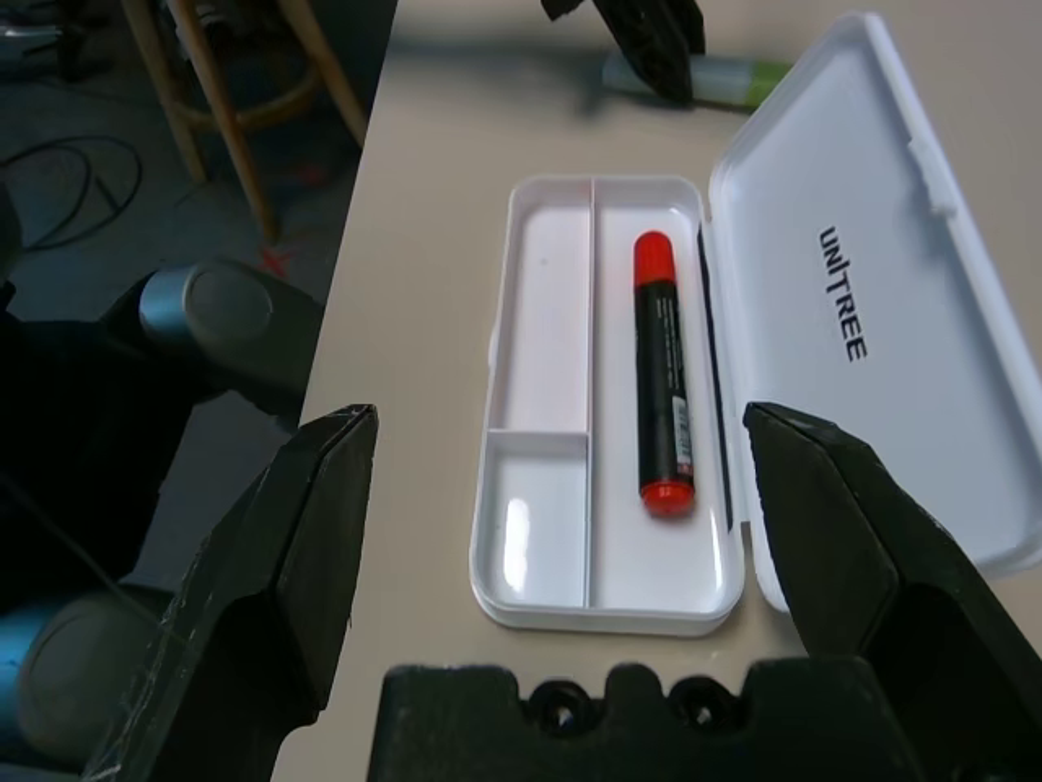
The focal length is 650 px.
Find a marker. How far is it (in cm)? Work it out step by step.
Position in the image: (663, 430)
Opposite edges: (636, 375), (682, 372)
Apparent size = √((682 - 636)² + (375 - 372)²) = 46 px
Actual size ≈ 1.6 cm
Distance from the camera = focal length × actual size / apparent size = 650 × 1.6 / 46 = 22.6 cm
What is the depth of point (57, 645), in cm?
31.9
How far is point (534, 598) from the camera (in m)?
0.207
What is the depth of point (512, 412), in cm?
24.4
